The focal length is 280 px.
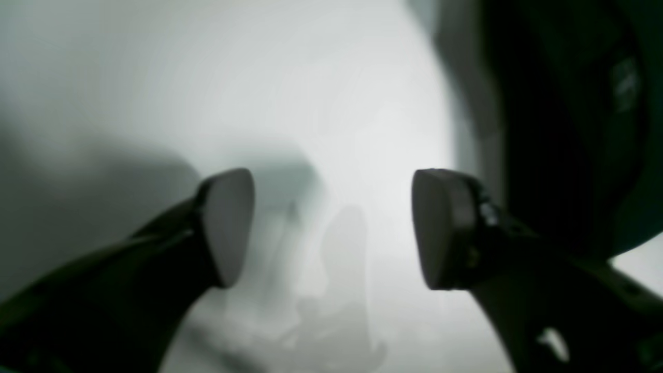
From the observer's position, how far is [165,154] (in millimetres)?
155

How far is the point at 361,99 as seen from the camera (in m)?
0.166

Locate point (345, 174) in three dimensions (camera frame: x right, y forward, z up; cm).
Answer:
(0.5, 16.6, 0.9)

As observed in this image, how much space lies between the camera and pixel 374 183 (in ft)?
0.548

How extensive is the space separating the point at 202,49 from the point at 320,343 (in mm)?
180

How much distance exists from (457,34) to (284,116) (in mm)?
116

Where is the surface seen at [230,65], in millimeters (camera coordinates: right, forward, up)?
(-60, 158, 70)

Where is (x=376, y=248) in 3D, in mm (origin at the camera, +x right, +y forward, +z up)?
(23, 168, -35)

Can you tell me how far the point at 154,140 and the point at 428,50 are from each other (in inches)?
6.54

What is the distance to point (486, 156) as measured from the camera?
17.4cm

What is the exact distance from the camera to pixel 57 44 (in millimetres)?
152

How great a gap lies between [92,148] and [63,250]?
0.058 metres

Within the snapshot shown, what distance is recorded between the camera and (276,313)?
161mm

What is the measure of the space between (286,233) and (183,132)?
0.080 metres

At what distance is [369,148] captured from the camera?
0.167 m

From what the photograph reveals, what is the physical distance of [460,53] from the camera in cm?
17.1

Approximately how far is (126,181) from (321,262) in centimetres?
11.8

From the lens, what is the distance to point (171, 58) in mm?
155
